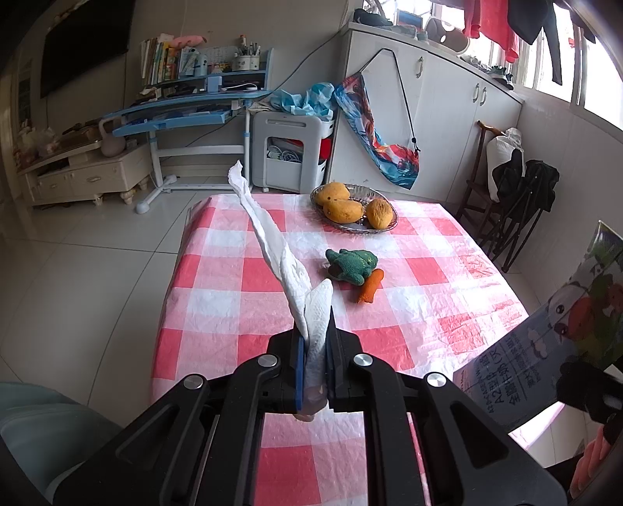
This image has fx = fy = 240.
**Question:** Give me the depth of the spot at pixel (152, 180). In centimeters, please. No need to be exact. Answer in a sentence.
**Answer:** Measured from the camera, the spot at pixel (152, 180) is 125 cm away.

**Question:** Is it the spot at pixel (337, 90) or the spot at pixel (345, 369) that's farther from the camera? Answer in a sentence.
**Answer:** Of the spot at pixel (337, 90) and the spot at pixel (345, 369), the one with the larger depth is the spot at pixel (337, 90).

**Question:** Who's closer to the camera, the spot at pixel (328, 171) or the spot at pixel (233, 359)? Answer in a sentence.
**Answer:** From the camera's viewpoint, the closer of the spot at pixel (328, 171) and the spot at pixel (233, 359) is the spot at pixel (233, 359).

**Question:** what's the real distance the spot at pixel (152, 180) to the spot at pixel (331, 79)
In centimeters, please. No need to be exact. Answer in a sentence.
**Answer:** The actual distance between the spot at pixel (152, 180) and the spot at pixel (331, 79) is close to 125 cm.

**Question:** How far is it from the spot at pixel (345, 369) over to the spot at pixel (337, 90)? In centimeters, please. No need to be exact. Answer in a sentence.
**Answer:** The spot at pixel (345, 369) and the spot at pixel (337, 90) are 118 cm apart.

**Question:** At what distance from the camera does the spot at pixel (457, 114) appear? In centimeters, please. No need to be exact. Answer in a sentence.
**Answer:** As far as I can tell, the spot at pixel (457, 114) is 100 cm from the camera.

